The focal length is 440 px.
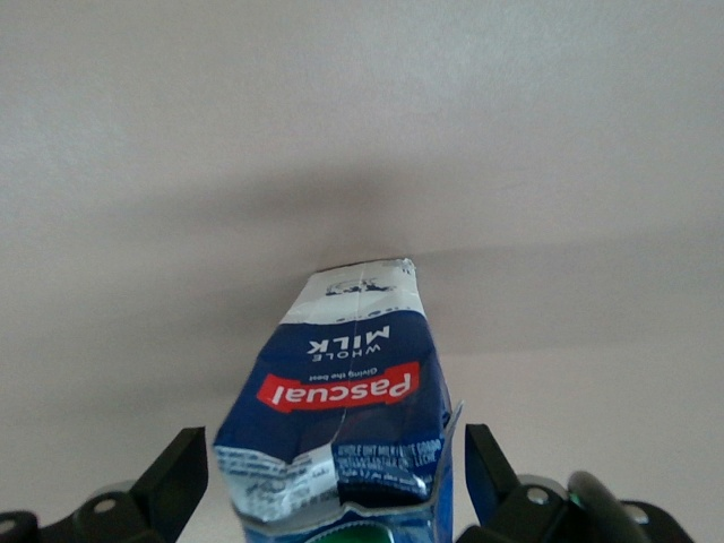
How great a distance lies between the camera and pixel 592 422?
13.54 inches

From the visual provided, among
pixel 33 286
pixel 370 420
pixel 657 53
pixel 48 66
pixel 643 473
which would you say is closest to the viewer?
pixel 370 420

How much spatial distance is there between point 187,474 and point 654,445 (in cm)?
36.7

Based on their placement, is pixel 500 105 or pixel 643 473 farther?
pixel 643 473

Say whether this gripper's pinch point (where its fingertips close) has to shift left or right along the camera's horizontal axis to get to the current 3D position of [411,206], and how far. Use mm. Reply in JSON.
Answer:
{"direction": "right", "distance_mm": 42}

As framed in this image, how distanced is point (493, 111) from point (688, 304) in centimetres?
19.6

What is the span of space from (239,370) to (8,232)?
0.194m

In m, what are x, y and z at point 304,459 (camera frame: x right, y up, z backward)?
(-0.016, -0.051, -0.119)

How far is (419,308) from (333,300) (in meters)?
0.047

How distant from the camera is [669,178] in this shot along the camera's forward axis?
10.94 inches

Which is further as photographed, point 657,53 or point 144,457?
point 144,457

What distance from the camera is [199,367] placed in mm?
345

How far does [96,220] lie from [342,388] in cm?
25.3

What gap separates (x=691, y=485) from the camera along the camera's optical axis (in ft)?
1.181

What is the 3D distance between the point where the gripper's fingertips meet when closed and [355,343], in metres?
0.037

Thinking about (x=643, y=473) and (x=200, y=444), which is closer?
(x=200, y=444)

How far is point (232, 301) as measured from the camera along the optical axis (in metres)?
0.324

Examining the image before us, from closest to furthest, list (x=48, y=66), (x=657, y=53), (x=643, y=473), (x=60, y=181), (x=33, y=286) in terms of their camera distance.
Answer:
(x=657, y=53) → (x=48, y=66) → (x=60, y=181) → (x=33, y=286) → (x=643, y=473)

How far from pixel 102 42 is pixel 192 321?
0.194 m

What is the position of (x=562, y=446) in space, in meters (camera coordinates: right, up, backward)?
(0.161, -0.141, -0.353)

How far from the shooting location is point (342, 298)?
0.238m

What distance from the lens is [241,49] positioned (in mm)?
266

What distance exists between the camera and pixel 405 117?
10.79 inches

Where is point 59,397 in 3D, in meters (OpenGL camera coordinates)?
(-0.255, -0.104, -0.363)

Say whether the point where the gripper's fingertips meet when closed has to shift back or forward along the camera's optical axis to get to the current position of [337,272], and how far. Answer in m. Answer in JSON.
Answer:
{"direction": "forward", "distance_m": 0.131}

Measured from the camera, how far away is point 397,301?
22.1cm

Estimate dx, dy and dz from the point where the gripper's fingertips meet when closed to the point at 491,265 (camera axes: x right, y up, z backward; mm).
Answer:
(99, 65, -140)
